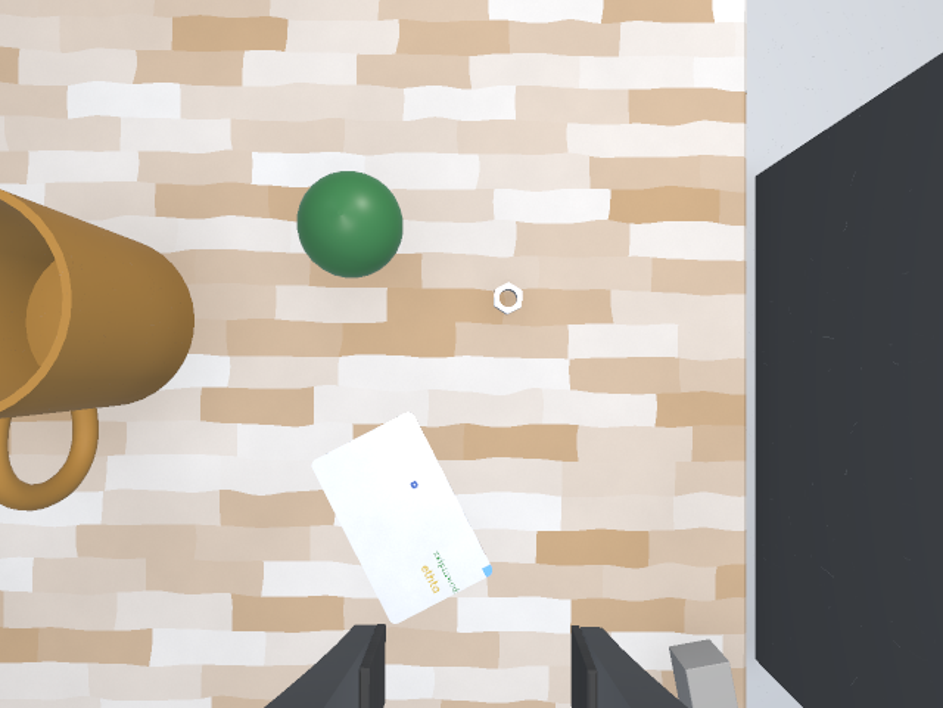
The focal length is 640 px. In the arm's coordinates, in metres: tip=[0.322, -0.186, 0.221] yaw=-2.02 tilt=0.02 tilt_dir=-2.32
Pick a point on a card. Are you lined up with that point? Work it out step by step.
Card: at (401, 518)
Where the gripper would land: (470, 485)
Gap right in the image ≈ -0.033 m
Gap up in the image ≈ -0.015 m
Image right, in the arm's axes = (cos(yaw), sin(yaw)) = (cos(-2.02), sin(-2.02)) = (-0.434, -0.901)
Image up, in the arm's axes = (-sin(yaw), cos(yaw)) = (0.901, -0.434)
Move = gap right * image right + gap up * image up = -0.033 * (-0.434, -0.901) + (-0.015) * (0.901, -0.434) = (0.001, 0.036) m
Goal = tip + move = (0.322, -0.186) + (0.001, 0.036) = (0.323, -0.150) m
Distance to move = sqrt(0.001^2 + 0.036^2) = 0.036 m
Lined up (within 0.02 m)? 0.036 >= 0.02, so no
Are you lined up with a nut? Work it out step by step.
Nut: at (507, 288)
Where the gripper would land: (470, 485)
Gap right in the image ≈ 0.017 m
Gap up in the image ≈ 0.093 m
Image right, in the arm's axes = (cos(yaw), sin(yaw)) = (cos(-2.02), sin(-2.02)) = (-0.434, -0.901)
Image up, in the arm's axes = (-sin(yaw), cos(yaw)) = (0.901, -0.434)
Move = gap right * image right + gap up * image up = 0.017 * (-0.434, -0.901) + 0.093 * (0.901, -0.434) = (0.076, -0.056) m
Goal = tip + move = (0.322, -0.186) + (0.076, -0.056) = (0.398, -0.242) m
Distance to move = sqrt(0.076^2 + (-0.056)^2) = 0.094 m
Lined up (within 0.02 m)? 0.094 >= 0.02, so no
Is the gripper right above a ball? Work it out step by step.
Ball: at (349, 224)
Where the gripper would land: (470, 485)
Gap right in the image ≈ -0.049 m
Gap up in the image ≈ 0.114 m
Image right, in the arm's axes = (cos(yaw), sin(yaw)) = (cos(-2.02), sin(-2.02)) = (-0.434, -0.901)
Image up, in the arm's axes = (-sin(yaw), cos(yaw)) = (0.901, -0.434)
Move = gap right * image right + gap up * image up = -0.049 * (-0.434, -0.901) + 0.114 * (0.901, -0.434) = (0.124, -0.005) m
Goal = tip + move = (0.322, -0.186) + (0.124, -0.005) = (0.446, -0.191) m
Distance to move = sqrt(0.124^2 + (-0.005)^2) = 0.124 m
Lined up (within 0.02 m)? 0.124 >= 0.02, so no
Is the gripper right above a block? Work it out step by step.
Block: at (703, 676)
Where the gripper would land: (470, 485)
Gap right in the image ≈ 0.101 m
Gap up in the image ≈ -0.078 m
Image right, in the arm's axes = (cos(yaw), sin(yaw)) = (cos(-2.02), sin(-2.02)) = (-0.434, -0.901)
Image up, in the arm's axes = (-sin(yaw), cos(yaw)) = (0.901, -0.434)
Move = gap right * image right + gap up * image up = 0.101 * (-0.434, -0.901) + (-0.078) * (0.901, -0.434) = (-0.114, -0.057) m
Goal = tip + move = (0.322, -0.186) + (-0.114, -0.057) = (0.208, -0.243) m
Distance to move = sqrt((-0.114)^2 + (-0.057)^2) = 0.127 m
Lined up (within 0.02 m)? 0.127 >= 0.02, so no
